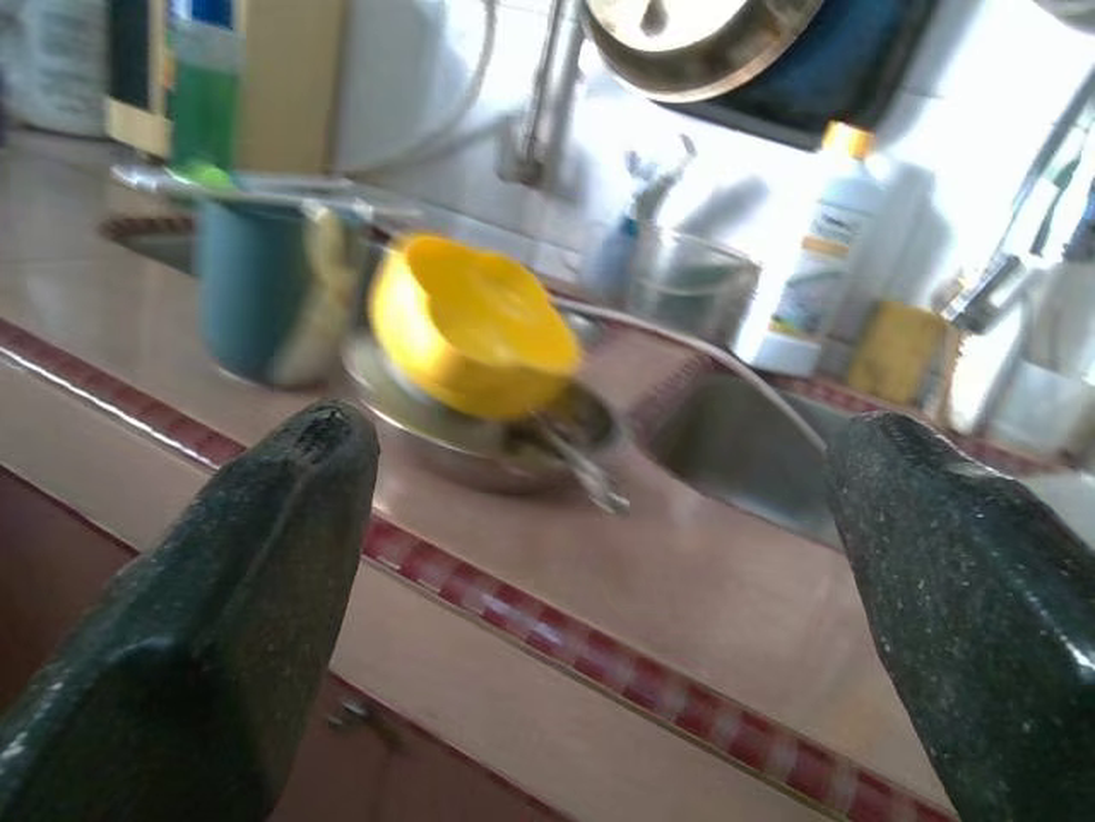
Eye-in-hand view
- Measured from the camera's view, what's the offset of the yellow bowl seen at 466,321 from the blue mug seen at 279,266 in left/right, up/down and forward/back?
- Right by 8.4 cm, down by 2.2 cm, forward by 4.0 cm.
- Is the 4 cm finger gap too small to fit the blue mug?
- Yep.
